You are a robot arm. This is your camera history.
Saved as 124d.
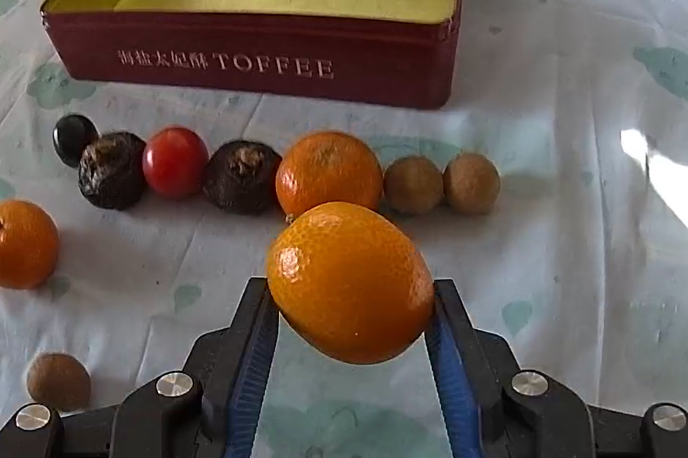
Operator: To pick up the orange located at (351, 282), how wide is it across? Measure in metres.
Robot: 0.04
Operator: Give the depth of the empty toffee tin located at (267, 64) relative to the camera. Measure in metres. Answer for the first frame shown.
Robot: 0.23
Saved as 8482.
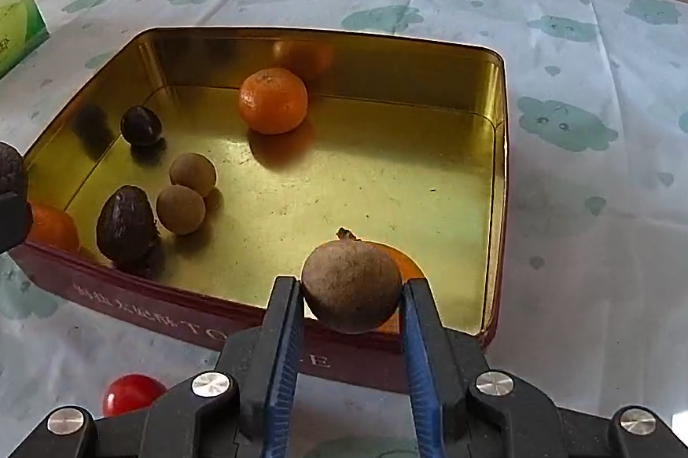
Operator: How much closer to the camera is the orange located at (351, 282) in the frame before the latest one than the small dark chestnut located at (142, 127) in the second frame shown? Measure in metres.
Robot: 0.18
